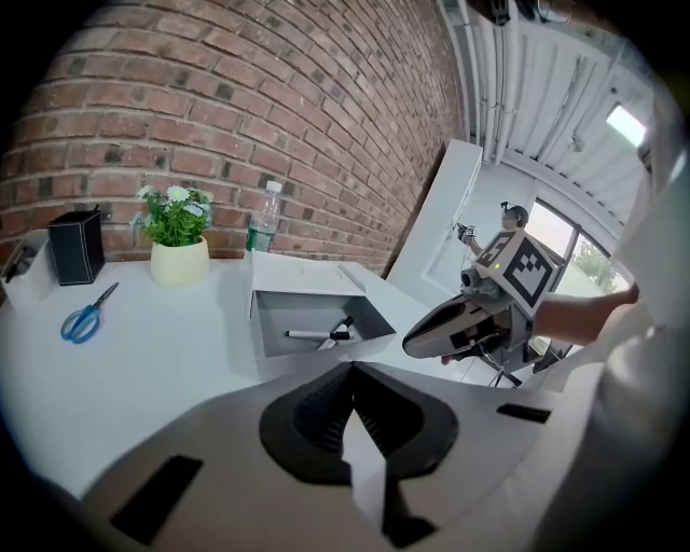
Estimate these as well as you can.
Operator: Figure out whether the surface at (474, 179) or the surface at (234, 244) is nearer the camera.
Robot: The surface at (234, 244) sits closer.
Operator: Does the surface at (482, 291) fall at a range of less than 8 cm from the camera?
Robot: No
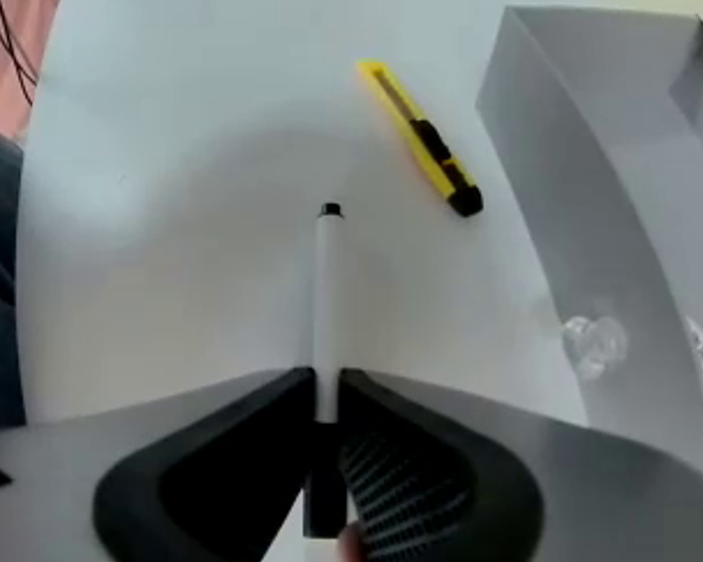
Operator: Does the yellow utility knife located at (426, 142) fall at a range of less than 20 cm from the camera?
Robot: Yes
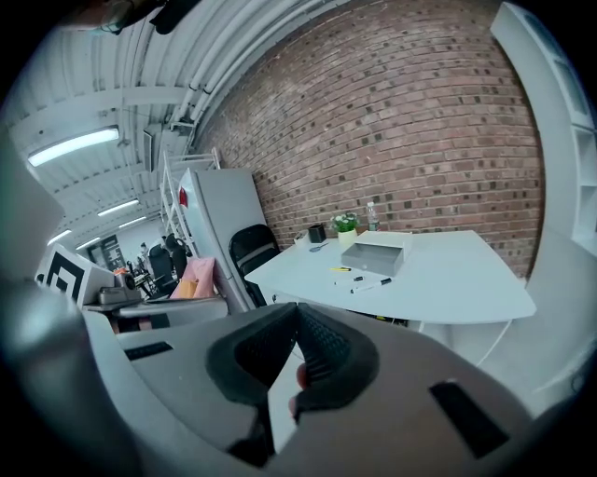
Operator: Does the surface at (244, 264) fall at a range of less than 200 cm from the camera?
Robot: Yes
